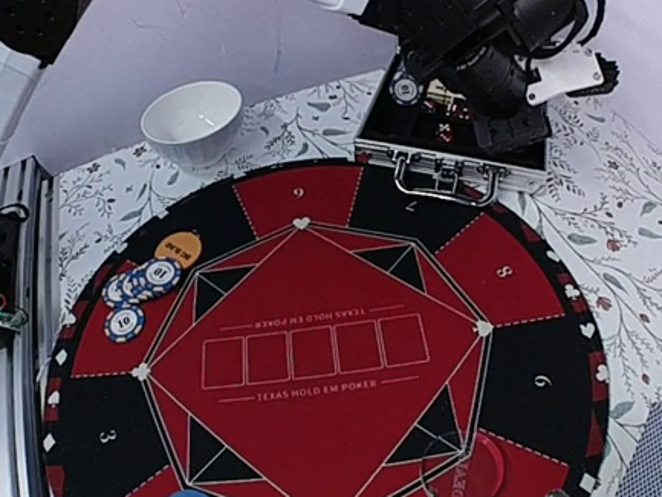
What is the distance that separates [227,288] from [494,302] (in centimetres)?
23.8

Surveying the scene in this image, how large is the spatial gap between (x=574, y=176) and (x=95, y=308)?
20.27 inches

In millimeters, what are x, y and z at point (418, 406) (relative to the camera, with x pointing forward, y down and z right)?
(379, 119, 66)

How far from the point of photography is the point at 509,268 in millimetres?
454

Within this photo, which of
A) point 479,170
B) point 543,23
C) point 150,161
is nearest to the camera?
point 543,23

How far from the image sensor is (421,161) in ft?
1.730

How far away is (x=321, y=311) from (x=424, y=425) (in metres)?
0.133

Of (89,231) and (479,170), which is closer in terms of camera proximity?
(479,170)

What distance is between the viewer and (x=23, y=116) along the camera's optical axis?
23.84 inches

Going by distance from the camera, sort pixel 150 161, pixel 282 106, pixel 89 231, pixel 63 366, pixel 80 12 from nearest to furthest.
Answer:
pixel 80 12 < pixel 63 366 < pixel 89 231 < pixel 150 161 < pixel 282 106

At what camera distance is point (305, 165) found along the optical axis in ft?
1.860

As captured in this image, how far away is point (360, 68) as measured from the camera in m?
0.750

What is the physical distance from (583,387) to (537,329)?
0.210 ft

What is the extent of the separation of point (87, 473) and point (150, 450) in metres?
0.058

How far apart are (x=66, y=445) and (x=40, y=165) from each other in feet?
1.474

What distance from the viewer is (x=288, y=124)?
2.041 ft

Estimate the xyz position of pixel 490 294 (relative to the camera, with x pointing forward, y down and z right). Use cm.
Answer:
(43.8, 3.9, 13.8)

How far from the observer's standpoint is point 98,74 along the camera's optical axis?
611 millimetres

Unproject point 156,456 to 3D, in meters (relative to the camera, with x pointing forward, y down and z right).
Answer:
(0.365, 0.160, -0.135)

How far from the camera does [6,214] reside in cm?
55.2

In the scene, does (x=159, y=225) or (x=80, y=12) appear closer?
(x=80, y=12)

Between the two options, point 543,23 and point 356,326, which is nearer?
point 543,23

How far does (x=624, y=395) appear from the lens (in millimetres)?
364
